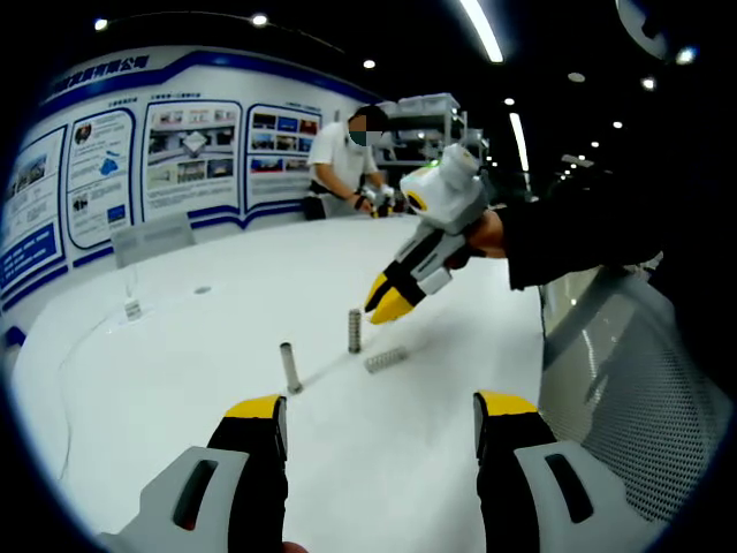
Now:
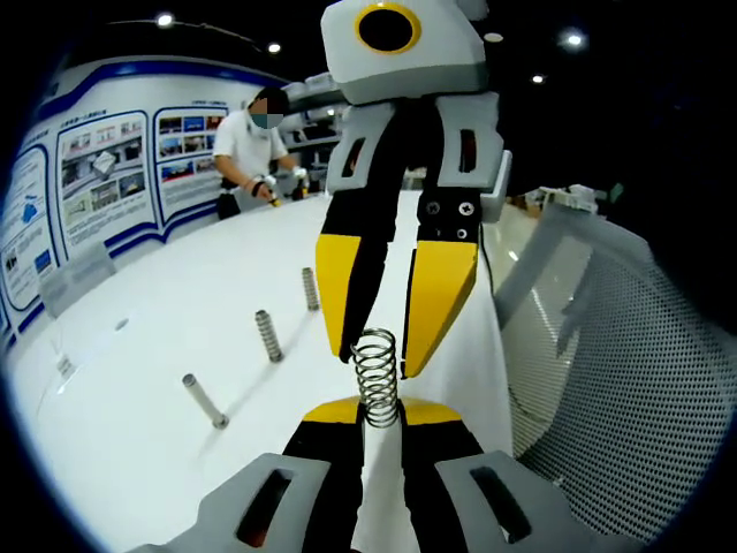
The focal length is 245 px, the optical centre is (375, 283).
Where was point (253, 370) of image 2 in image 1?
[331, 354]
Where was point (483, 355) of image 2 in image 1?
[526, 384]
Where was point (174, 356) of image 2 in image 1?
[257, 328]
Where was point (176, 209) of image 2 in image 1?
[261, 200]
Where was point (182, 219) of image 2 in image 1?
[265, 210]
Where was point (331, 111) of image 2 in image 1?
[421, 134]
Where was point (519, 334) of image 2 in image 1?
[561, 375]
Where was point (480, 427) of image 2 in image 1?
hidden
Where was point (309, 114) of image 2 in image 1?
[399, 134]
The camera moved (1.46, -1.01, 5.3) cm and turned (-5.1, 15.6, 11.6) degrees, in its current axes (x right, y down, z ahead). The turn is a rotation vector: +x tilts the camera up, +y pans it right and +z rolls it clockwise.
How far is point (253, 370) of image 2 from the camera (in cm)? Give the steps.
Match in image 1: (331, 354)
Lens distortion: too large to triangulate
Depth by eye ≈ 21.8 cm
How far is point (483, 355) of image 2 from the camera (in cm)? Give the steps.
Match in image 1: (526, 384)
Lens distortion: too large to triangulate
Depth by eye ≈ 23.0 cm
